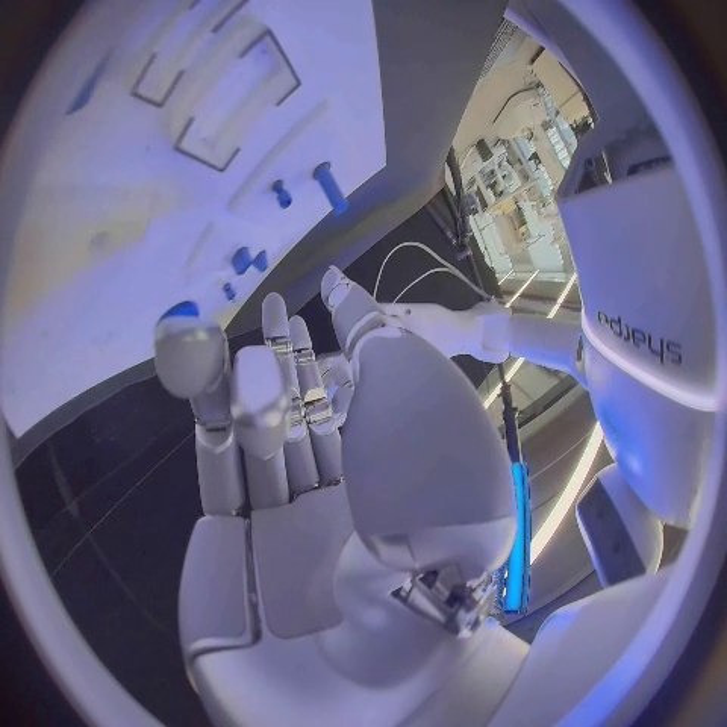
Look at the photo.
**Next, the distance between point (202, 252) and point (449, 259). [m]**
About 0.717 m.

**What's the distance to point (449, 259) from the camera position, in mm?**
About 647 mm.

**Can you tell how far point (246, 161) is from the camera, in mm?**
About 111 mm.

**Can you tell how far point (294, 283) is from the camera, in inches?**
About 18.4 in.

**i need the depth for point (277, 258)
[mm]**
About 292 mm.

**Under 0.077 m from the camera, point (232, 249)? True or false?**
False.

